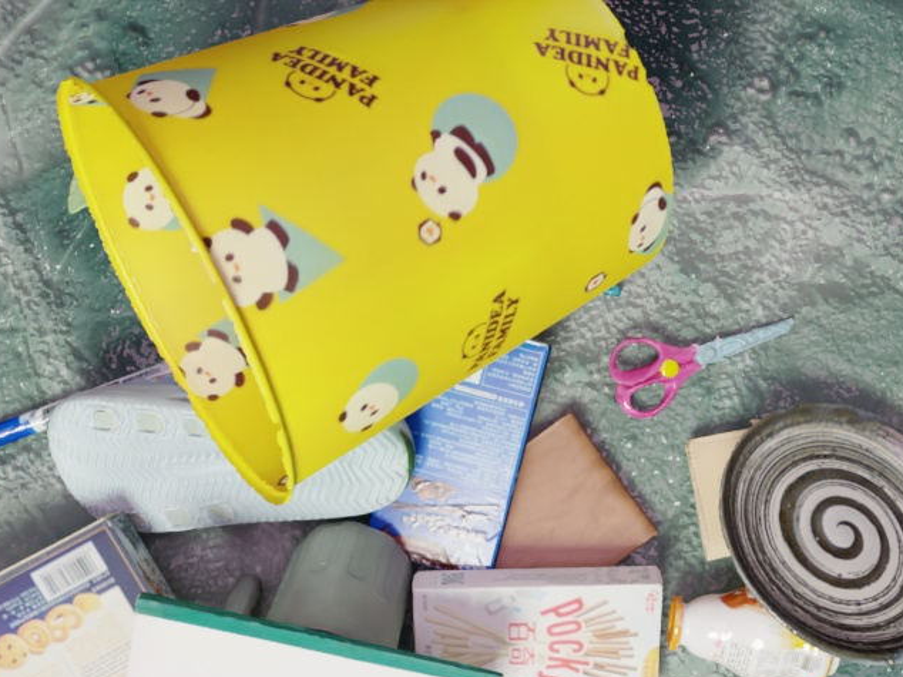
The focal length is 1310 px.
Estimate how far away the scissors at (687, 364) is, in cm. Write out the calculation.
Opposite edges: (611, 350), (790, 329)
True size across the line of sight ≈ 12.1 cm
Apparent size = √((790 - 611)² + (350 - 329)²) = 180 px
Distance from the camera = focal length × true size / apparent size = 1310 × 12.1 / 180 = 88.1 cm
